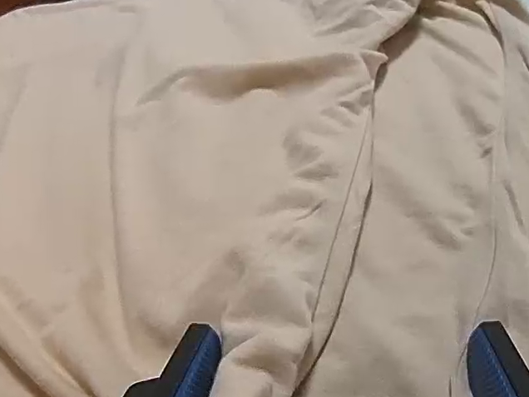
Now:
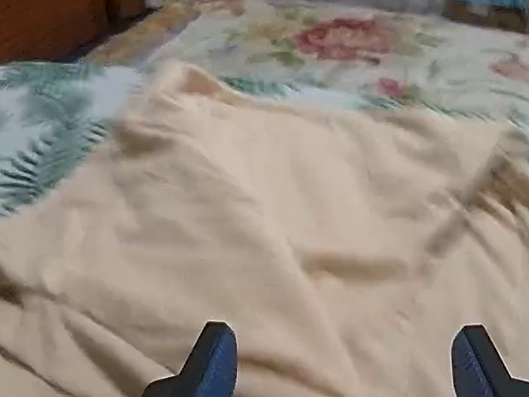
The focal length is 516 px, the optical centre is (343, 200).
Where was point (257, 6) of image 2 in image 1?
out of view
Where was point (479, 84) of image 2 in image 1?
out of view
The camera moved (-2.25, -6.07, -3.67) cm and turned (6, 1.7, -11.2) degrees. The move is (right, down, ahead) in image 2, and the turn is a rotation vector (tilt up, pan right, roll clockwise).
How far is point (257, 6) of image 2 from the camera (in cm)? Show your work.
Match in image 1: out of view, so can't triangulate
Depth ≈ 145.0 cm
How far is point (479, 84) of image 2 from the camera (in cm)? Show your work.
Match in image 1: out of view, so can't triangulate
Depth ≈ 108.9 cm
